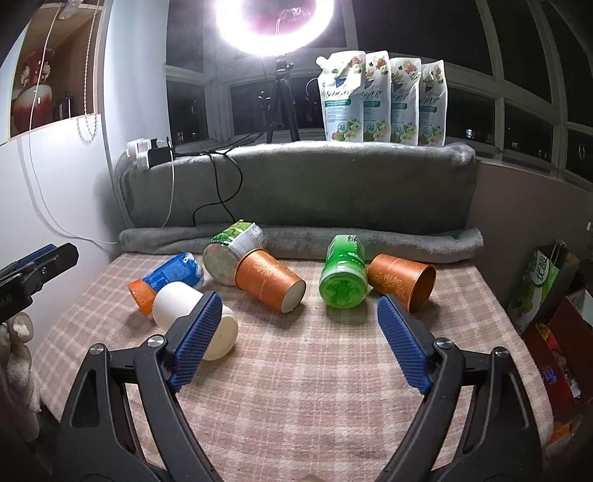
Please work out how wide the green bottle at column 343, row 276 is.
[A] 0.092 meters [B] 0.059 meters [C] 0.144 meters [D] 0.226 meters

B

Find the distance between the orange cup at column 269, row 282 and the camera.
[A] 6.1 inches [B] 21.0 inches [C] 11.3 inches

C

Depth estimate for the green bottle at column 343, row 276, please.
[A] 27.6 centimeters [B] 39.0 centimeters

A

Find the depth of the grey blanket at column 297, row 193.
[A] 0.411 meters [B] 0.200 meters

A

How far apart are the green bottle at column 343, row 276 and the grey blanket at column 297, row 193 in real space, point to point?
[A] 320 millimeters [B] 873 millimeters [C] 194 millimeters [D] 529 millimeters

C

